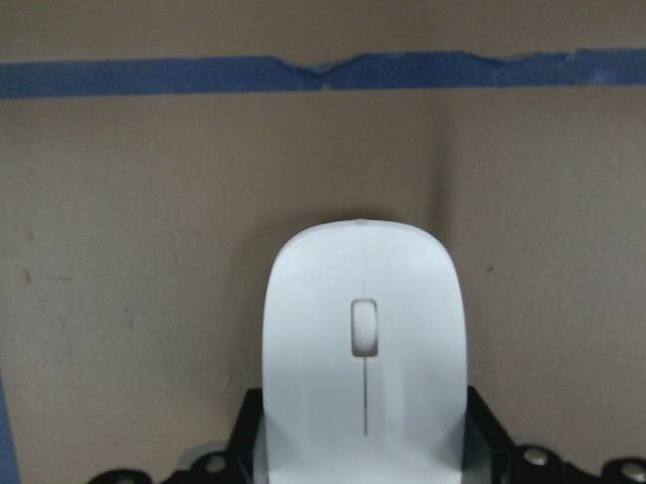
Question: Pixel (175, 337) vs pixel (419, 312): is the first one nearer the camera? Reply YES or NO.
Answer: NO

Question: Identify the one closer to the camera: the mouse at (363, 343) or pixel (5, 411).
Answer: The closer one is the mouse at (363, 343).

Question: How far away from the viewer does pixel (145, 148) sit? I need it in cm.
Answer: 14.0 centimeters.

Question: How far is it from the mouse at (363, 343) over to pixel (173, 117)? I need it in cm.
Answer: Just about 8.6 centimeters.

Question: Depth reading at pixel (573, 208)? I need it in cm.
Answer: Estimated at 14.2 centimeters.

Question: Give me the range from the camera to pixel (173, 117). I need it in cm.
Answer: Around 13.8 centimeters.

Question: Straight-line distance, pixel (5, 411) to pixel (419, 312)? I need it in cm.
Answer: approx 14.5 centimeters

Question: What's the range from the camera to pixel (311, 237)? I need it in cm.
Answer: Approximately 13.0 centimeters.

